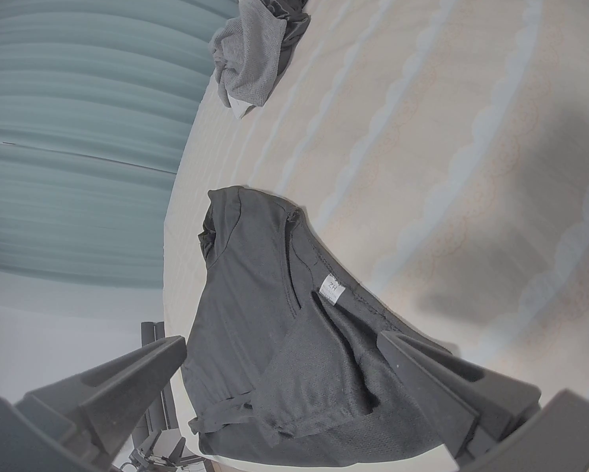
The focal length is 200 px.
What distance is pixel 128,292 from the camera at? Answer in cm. 200.0 cm
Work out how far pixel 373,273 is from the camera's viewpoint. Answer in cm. 14.3 cm
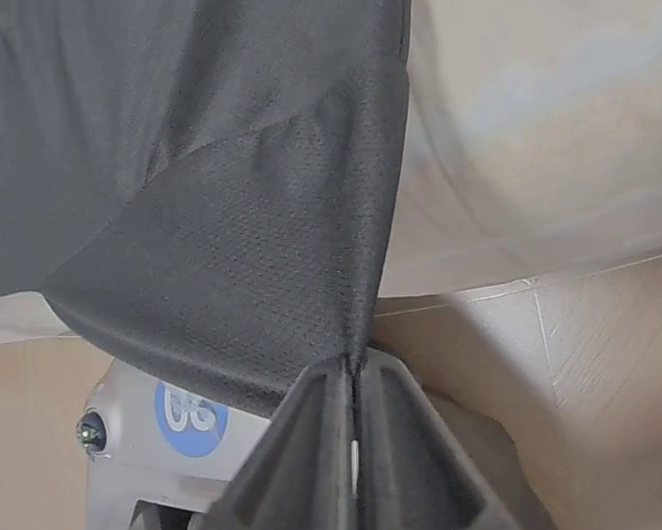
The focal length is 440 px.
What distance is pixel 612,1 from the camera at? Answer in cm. 9.4 cm
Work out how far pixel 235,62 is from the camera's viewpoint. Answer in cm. 17.1 cm
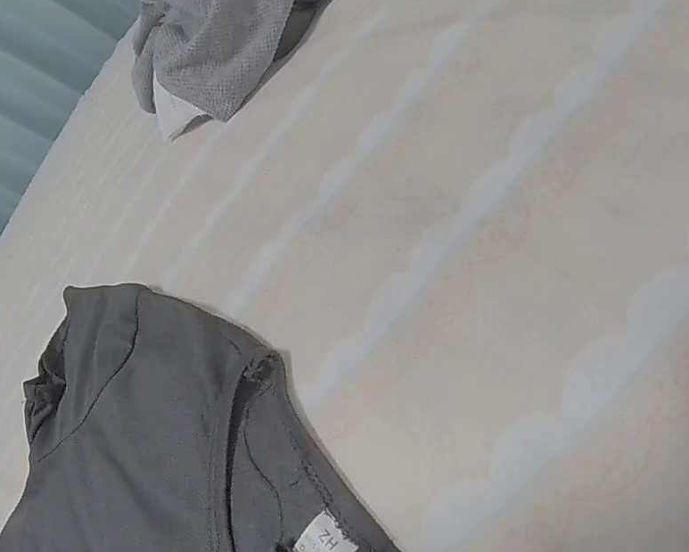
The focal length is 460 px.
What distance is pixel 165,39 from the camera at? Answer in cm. 33.6 cm
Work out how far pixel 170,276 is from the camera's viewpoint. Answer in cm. 29.1 cm
